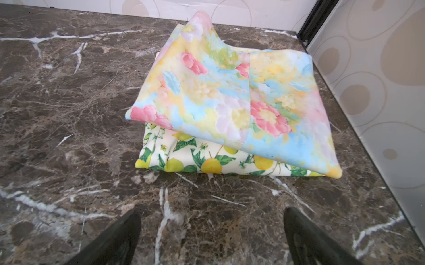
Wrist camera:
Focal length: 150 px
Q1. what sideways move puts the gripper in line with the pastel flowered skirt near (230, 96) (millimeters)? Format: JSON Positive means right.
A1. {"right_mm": 20}

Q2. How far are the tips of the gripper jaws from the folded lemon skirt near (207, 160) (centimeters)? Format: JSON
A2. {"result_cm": 6.6}

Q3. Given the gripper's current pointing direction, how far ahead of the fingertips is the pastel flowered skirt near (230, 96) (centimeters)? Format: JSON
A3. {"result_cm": 9.4}

